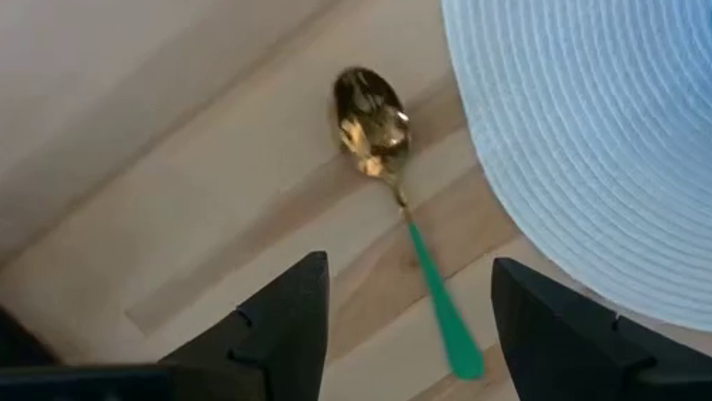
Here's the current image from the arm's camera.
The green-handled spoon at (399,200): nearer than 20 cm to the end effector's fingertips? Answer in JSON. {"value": true}
